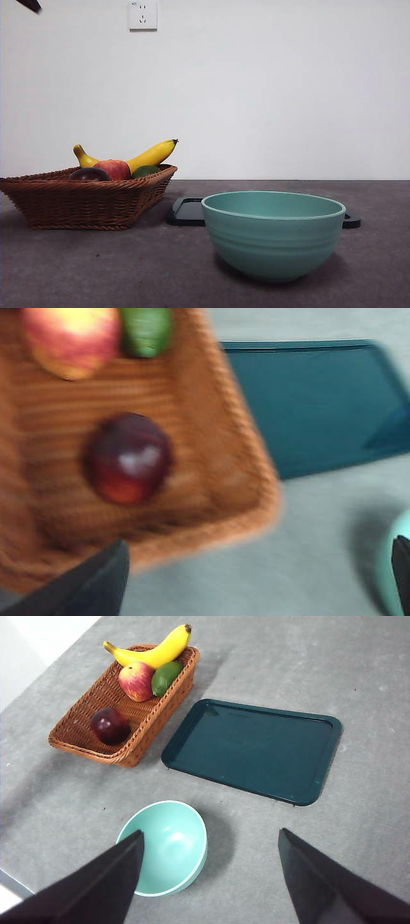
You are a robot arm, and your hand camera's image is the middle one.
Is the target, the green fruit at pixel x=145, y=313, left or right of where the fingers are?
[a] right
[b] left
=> b
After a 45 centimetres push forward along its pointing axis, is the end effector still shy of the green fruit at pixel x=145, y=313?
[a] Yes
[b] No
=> b
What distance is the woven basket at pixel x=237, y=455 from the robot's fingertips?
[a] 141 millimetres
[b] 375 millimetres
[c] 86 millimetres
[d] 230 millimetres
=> d
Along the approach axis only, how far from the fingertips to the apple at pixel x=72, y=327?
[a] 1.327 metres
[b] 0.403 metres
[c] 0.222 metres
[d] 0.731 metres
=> c
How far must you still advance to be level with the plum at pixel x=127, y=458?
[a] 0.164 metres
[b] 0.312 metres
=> a
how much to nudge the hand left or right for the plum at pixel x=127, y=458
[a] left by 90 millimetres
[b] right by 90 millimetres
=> a
